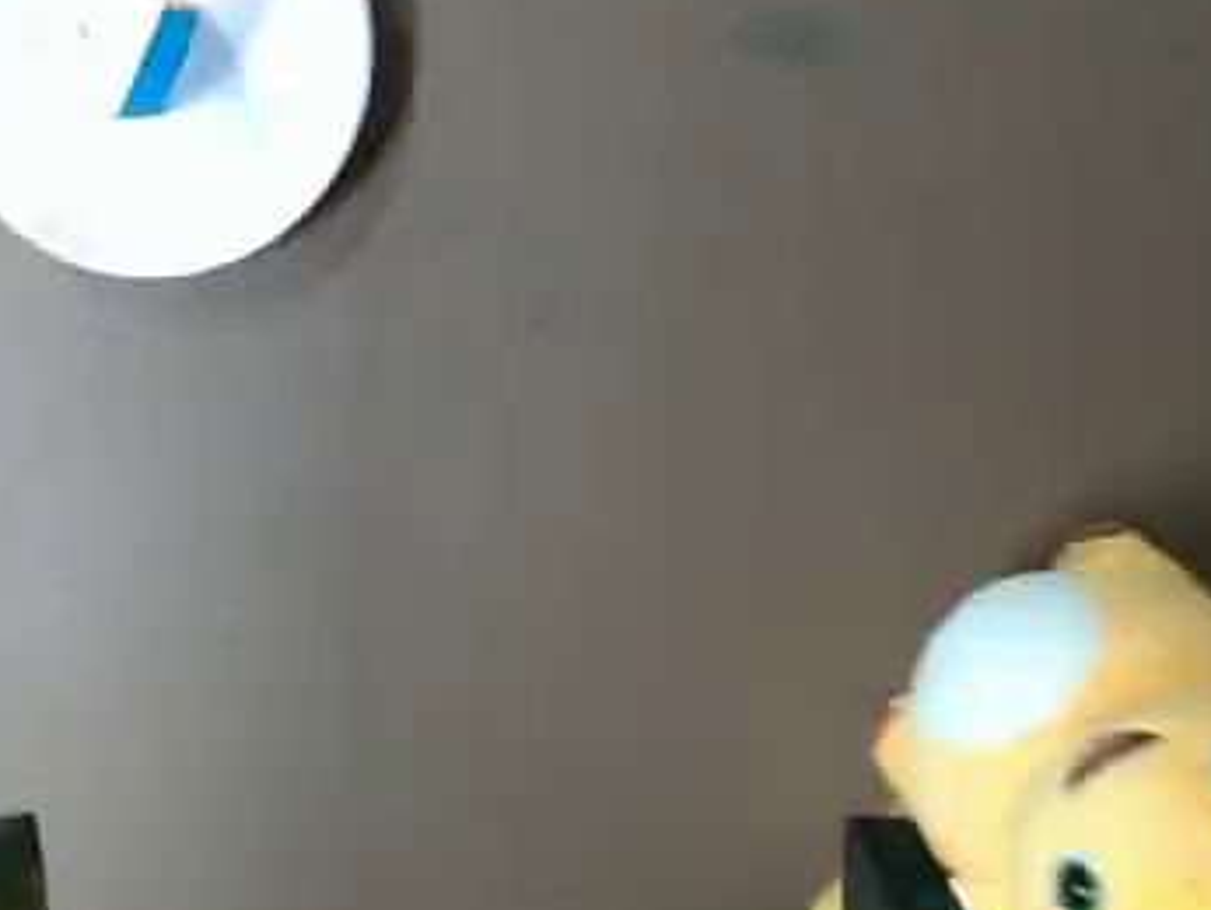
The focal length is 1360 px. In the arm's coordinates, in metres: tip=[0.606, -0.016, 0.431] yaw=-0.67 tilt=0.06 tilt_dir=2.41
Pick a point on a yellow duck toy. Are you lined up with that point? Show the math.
Yellow duck toy: pixel (1177, 824)
Going straight down, the gripper lands at: (574, 369)
Offset right in the picture ~ 0.175 m
Offset up in the picture ~ -0.103 m
Picture right, in the arm's axes = (cos(yaw), sin(yaw)) = (cos(-0.67), sin(-0.67)) = (0.784, -0.621)
Picture up, in the arm's axes = (-sin(yaw), cos(yaw)) = (0.621, 0.784)
Move = offset right * picture right + offset up * picture up = 0.175 * (0.784, -0.621) + (-0.103) * (0.621, 0.784) = (0.073, -0.189) m
Target = tip + move = (0.606, -0.016) + (0.073, -0.189) = (0.679, -0.205) m
Distance to move = sqrt(0.073**2 + (-0.189)**2) = 0.203 m
Lined up (within 0.02 m)? 0.203 >= 0.02, so no
